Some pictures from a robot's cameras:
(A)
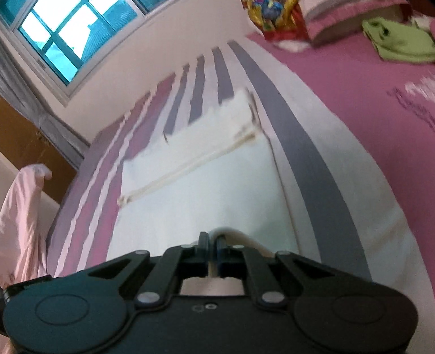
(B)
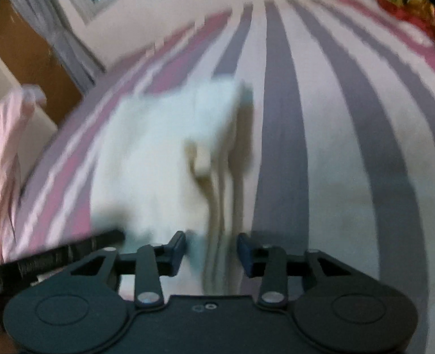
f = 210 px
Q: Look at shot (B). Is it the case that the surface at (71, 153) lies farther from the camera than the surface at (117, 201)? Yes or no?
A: yes
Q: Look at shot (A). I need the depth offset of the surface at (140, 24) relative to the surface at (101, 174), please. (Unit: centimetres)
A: 23.5 centimetres
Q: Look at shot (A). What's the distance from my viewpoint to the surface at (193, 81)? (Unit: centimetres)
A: 84.2 centimetres
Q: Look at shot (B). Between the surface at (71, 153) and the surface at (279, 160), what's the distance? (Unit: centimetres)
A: 49.6 centimetres
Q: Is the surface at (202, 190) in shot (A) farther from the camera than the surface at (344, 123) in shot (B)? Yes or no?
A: yes
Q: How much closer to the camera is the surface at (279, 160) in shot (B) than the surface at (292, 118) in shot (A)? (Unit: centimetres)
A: 16.3 centimetres
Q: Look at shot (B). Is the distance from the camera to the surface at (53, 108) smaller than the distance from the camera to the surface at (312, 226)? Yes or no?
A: no
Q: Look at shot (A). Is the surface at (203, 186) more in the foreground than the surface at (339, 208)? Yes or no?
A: no
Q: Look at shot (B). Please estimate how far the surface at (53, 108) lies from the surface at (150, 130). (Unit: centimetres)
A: 197.0 centimetres
